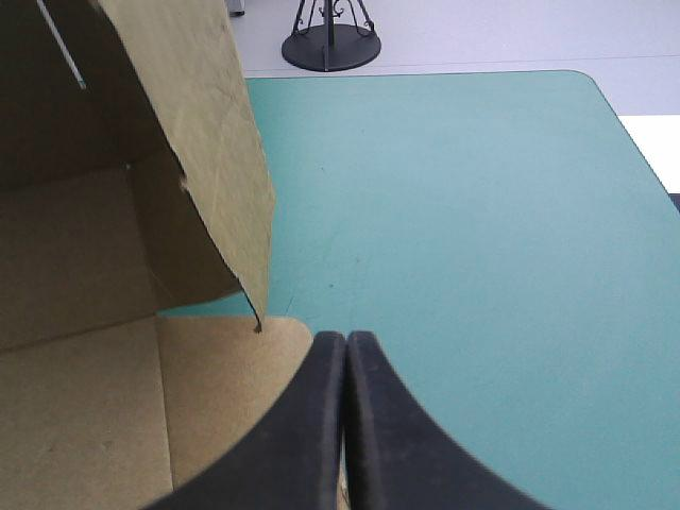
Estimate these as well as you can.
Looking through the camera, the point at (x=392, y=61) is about 2.63 m away.
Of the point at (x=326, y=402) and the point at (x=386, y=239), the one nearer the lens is the point at (x=326, y=402).
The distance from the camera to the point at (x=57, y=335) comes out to 0.40 m.
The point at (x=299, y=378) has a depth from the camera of 0.09 m.
